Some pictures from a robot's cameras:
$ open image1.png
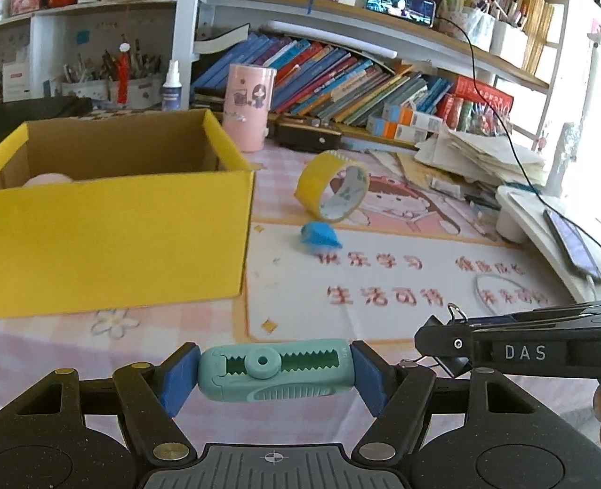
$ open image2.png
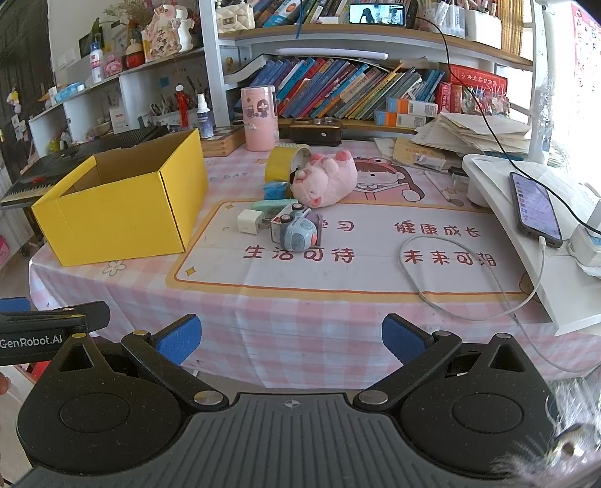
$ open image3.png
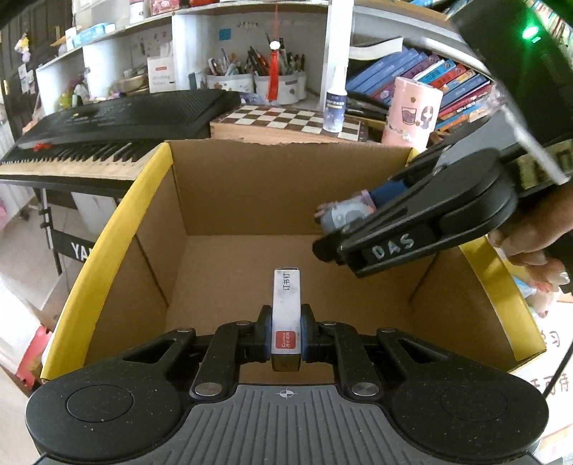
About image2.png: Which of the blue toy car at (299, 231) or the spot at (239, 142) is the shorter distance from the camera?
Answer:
the blue toy car at (299, 231)
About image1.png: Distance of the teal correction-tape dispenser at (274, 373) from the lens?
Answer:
130mm
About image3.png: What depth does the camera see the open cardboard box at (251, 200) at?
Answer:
263mm
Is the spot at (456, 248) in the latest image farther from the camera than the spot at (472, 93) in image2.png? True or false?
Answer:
false
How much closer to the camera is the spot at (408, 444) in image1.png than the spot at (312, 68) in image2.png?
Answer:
631mm
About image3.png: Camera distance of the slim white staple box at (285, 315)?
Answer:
122mm
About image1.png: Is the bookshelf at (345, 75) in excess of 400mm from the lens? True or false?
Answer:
true
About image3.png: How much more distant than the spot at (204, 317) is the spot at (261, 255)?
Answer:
55mm
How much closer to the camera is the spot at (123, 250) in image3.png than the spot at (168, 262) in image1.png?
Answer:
114mm
